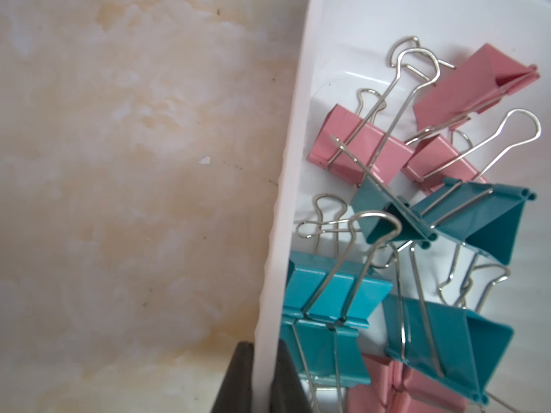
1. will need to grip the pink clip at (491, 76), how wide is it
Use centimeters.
2.7
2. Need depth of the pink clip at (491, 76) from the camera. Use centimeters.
12.4
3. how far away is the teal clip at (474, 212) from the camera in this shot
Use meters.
0.115
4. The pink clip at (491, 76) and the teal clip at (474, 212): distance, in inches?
2.7
